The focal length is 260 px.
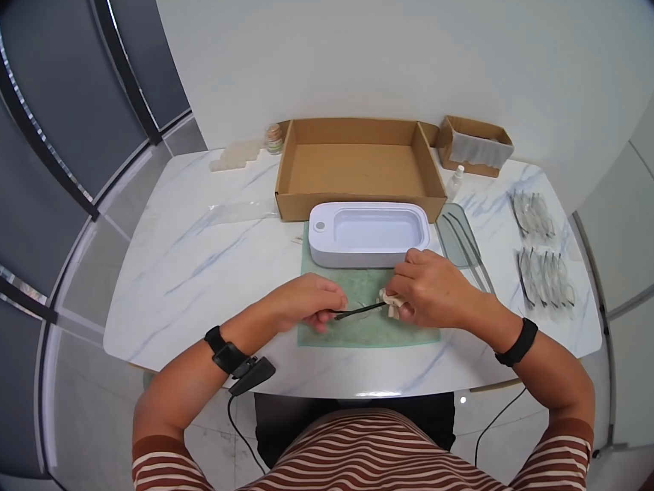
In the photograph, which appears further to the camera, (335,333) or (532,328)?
(335,333)

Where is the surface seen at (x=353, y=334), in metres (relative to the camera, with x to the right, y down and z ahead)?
(0.044, 0.148, 0.419)

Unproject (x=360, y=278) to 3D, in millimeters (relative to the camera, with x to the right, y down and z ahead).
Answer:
(59, 59, 468)

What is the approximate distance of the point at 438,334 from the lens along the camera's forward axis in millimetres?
410

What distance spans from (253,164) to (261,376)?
20.36 inches

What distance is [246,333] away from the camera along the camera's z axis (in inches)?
12.14

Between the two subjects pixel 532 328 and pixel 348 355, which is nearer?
pixel 532 328

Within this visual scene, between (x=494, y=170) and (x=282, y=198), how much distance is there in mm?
540

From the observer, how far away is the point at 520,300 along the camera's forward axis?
1.417ft

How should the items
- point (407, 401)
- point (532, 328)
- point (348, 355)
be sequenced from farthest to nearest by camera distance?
point (407, 401) → point (348, 355) → point (532, 328)

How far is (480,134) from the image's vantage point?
561mm

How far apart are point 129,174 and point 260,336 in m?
2.651

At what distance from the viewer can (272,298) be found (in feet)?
1.095

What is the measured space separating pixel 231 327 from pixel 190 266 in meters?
0.252

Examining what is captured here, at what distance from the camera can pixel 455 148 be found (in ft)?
1.758

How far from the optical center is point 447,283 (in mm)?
310

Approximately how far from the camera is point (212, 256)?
0.505 meters

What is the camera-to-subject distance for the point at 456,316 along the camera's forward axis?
294 mm

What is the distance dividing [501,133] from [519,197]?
0.180 meters

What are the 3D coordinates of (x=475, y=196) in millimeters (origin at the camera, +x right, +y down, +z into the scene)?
(364, -122, 565)

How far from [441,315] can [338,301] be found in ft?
0.456

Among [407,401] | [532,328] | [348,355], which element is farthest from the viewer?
[407,401]
